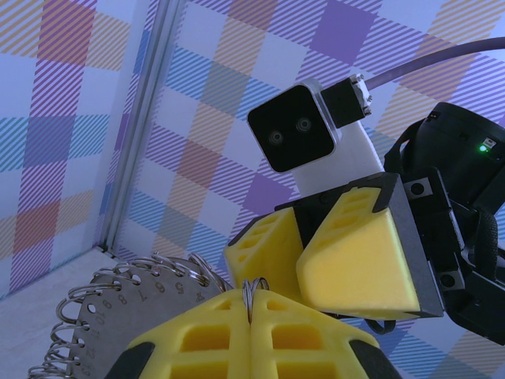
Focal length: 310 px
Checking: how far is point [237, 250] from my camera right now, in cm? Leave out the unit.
13.3
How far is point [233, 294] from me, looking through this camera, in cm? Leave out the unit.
8.7
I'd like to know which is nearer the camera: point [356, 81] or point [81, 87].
point [356, 81]
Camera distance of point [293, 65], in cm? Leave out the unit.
59.6
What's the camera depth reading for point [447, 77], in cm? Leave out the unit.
52.7
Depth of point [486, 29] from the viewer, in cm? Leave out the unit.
49.4
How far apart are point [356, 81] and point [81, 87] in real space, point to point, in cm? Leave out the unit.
52.2
